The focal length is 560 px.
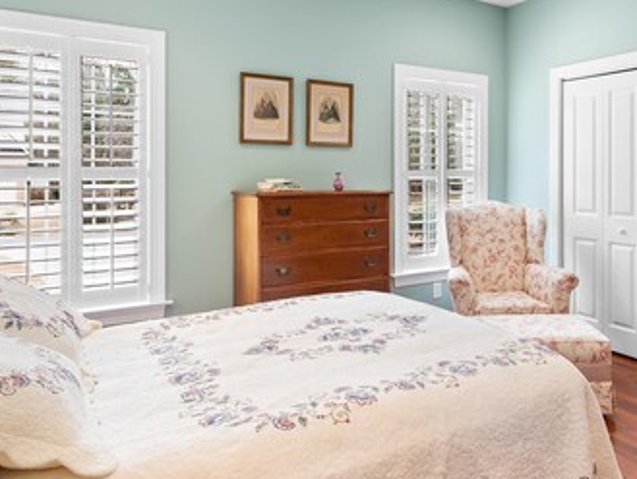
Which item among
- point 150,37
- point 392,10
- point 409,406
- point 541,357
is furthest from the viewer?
point 392,10

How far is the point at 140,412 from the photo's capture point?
1.56 m

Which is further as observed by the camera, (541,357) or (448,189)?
(448,189)

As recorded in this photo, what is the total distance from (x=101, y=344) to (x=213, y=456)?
1.01 m

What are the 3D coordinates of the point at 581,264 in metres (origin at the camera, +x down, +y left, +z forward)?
(0.20, -2.04, 4.10)

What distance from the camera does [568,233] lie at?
13.8 ft

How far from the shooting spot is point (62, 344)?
1877 mm

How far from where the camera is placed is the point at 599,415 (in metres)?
1.69

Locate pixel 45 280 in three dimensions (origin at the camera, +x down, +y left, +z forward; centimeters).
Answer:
(20, 144, 344)

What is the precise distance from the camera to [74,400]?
1.40m

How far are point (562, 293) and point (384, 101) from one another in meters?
1.92

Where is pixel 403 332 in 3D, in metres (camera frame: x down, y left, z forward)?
(0.34, -0.32, 2.09)

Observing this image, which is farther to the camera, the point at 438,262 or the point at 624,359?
the point at 438,262

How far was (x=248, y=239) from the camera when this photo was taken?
11.9 ft

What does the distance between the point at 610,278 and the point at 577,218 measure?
528 mm

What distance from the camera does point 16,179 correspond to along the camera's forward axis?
336 cm

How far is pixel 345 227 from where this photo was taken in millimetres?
3688

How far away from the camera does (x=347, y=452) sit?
4.49 feet

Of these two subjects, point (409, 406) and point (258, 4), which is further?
point (258, 4)

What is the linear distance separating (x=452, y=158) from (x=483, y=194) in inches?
18.0

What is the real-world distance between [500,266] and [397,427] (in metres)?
2.82

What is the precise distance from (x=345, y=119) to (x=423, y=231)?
1.12 meters

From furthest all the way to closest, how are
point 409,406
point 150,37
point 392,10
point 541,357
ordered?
point 392,10
point 150,37
point 541,357
point 409,406
